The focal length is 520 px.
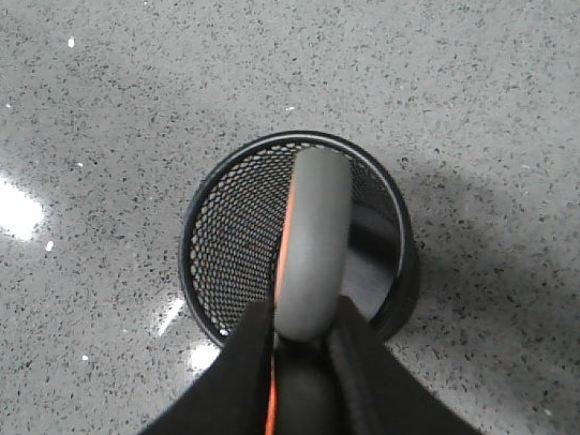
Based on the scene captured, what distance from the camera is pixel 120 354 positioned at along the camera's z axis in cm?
31.2

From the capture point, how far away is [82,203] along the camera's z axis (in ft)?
1.130

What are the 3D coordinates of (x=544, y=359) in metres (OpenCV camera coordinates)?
(0.119, 0.066, 0.247)

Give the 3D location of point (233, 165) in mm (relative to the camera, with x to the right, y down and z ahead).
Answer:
(-23, -21, 210)

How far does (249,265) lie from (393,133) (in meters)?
0.111

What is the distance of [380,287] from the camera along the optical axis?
26.8 centimetres

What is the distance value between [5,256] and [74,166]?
7.3 cm

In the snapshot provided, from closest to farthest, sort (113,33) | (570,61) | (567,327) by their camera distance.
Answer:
1. (567,327)
2. (570,61)
3. (113,33)

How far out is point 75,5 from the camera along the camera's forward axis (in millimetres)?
386

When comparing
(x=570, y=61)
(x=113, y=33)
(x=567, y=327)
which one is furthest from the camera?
(x=113, y=33)

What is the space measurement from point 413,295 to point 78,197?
0.221 meters

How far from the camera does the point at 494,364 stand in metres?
0.253

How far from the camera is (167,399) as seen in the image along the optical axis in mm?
297

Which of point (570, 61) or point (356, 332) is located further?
point (570, 61)

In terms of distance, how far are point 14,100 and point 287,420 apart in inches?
14.59

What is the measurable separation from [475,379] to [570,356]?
0.044m

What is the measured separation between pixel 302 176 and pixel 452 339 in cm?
19.5

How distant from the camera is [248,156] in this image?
21.1 centimetres

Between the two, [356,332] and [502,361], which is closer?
[356,332]

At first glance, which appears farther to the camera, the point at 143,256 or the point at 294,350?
the point at 143,256

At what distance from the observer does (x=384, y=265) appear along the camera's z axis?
0.269 metres

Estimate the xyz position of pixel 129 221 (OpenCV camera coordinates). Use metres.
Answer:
(-0.100, 0.002, 0.331)

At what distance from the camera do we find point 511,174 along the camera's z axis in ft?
0.885
